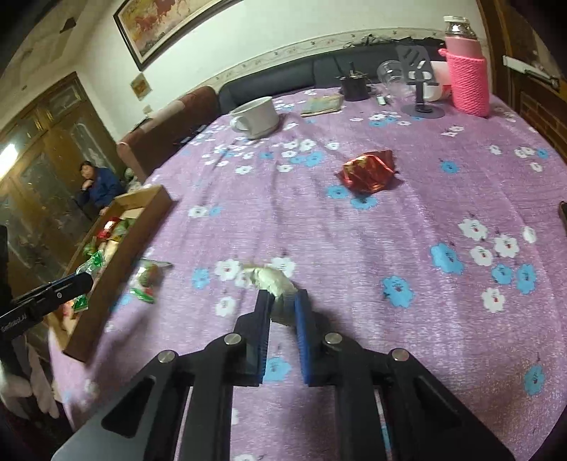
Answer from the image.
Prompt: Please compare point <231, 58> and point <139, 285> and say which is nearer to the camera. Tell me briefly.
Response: Should be point <139, 285>.

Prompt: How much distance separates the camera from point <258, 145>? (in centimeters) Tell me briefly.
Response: Around 34.6 centimetres.

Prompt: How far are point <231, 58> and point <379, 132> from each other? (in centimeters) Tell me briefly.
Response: ~178.6 centimetres

